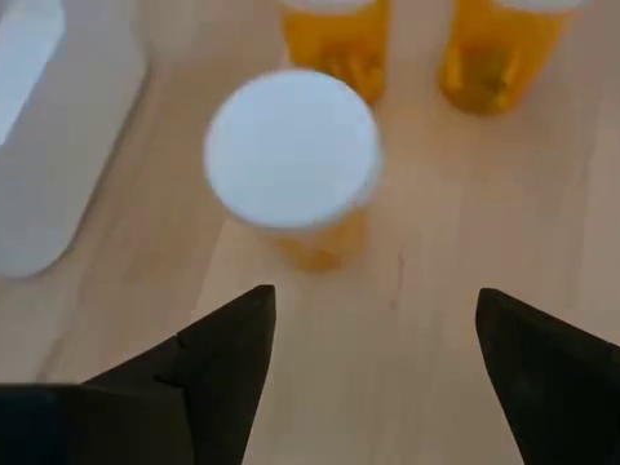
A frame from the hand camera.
### is it lined up with the white cap at (291, 142) within 0.03 m or not
(Y/N)
N.

### Estimate depth: the white cap at (291, 142).
0.109 m.

### Up or down, and how much, to bring the fingers in line with the small bottle at (333, 27) in the wrist camera picture?
Up 0.073 m.

